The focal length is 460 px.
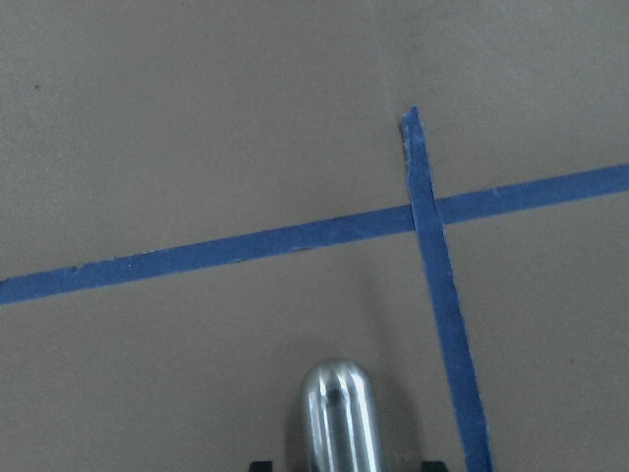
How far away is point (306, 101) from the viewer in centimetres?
18.0

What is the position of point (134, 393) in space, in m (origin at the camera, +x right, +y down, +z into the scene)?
(-0.067, 0.058, 0.170)

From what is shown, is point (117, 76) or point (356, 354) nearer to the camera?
point (356, 354)

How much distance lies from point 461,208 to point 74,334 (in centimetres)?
15.4

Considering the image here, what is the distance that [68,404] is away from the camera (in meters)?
0.172

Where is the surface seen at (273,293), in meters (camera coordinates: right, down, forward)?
(-0.015, 0.020, 0.171)

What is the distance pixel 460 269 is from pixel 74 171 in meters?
0.155

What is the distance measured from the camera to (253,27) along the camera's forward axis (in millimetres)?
186

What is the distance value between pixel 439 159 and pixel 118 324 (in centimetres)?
13.7

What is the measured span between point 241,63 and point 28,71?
91mm

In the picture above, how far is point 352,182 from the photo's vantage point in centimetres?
17.4

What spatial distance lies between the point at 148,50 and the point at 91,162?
5.2cm

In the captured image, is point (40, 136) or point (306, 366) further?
point (40, 136)

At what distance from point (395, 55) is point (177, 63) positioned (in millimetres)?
88

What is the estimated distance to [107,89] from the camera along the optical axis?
18.7cm

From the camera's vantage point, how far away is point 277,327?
0.554 ft

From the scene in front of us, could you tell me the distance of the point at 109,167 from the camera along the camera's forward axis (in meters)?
0.183

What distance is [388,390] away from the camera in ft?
0.534

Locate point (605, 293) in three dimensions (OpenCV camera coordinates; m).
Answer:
(0.103, 0.019, 0.161)

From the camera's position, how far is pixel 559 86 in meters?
0.172
